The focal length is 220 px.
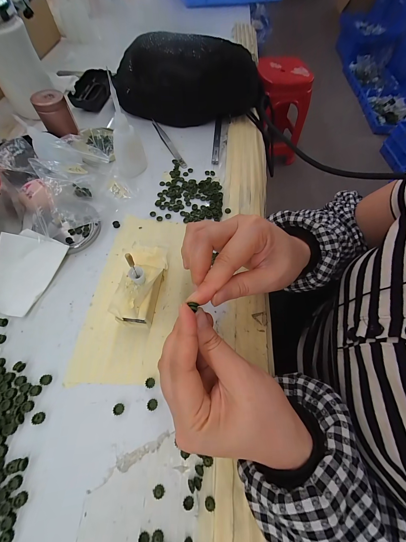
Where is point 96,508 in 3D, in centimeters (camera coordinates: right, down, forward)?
(-8.2, 18.1, 18.3)

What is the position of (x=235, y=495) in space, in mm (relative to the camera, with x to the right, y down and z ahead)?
(25, 172, 184)

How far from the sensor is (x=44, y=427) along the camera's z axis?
0.663 ft

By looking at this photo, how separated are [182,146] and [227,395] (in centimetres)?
36.8

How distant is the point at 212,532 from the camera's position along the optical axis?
0.583 feet

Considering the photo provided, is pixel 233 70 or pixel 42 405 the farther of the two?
pixel 233 70

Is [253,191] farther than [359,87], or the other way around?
[359,87]

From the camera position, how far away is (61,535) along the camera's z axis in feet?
0.577

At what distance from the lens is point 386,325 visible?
0.196 meters

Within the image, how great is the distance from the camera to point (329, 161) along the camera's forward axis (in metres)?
1.803

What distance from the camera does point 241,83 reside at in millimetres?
360

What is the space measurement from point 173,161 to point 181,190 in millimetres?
67

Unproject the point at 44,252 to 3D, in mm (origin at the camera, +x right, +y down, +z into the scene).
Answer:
(-184, -23, 256)

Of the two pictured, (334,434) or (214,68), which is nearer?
(334,434)

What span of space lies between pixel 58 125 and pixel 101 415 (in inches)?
15.66

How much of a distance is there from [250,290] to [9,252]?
0.266 meters

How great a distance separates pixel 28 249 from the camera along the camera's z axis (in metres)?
0.252

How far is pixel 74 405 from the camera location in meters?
0.210

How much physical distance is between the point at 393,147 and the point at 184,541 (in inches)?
82.94

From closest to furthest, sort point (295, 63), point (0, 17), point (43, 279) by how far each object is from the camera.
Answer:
point (43, 279) → point (0, 17) → point (295, 63)

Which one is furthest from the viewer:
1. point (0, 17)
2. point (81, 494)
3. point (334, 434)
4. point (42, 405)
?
point (0, 17)

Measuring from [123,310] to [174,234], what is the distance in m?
0.126

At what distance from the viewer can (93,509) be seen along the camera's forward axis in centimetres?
18.3
